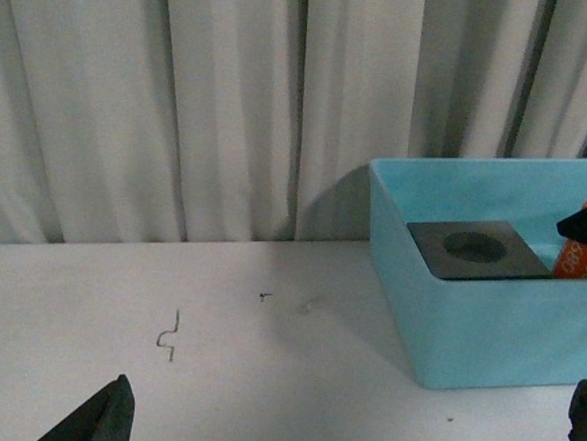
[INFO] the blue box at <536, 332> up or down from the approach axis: down
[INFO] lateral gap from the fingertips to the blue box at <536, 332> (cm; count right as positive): +17
